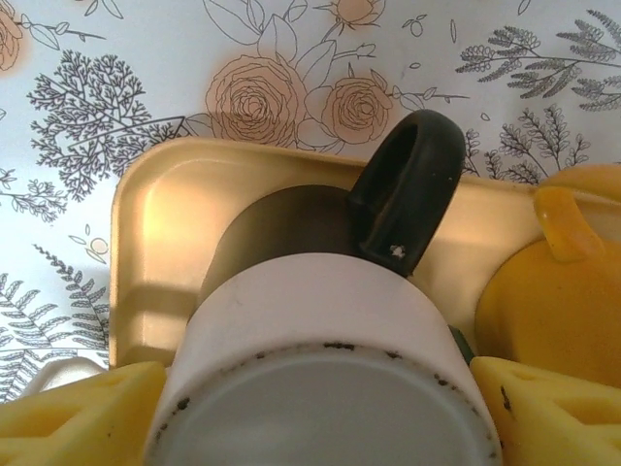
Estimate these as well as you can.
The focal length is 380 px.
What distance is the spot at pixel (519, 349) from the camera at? approx. 13.8 cm
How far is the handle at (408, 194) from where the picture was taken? approx. 9.5 cm
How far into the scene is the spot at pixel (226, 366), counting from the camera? approx. 6.3 cm
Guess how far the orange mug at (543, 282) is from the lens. approx. 14.1 cm
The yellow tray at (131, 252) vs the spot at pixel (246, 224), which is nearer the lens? the spot at pixel (246, 224)
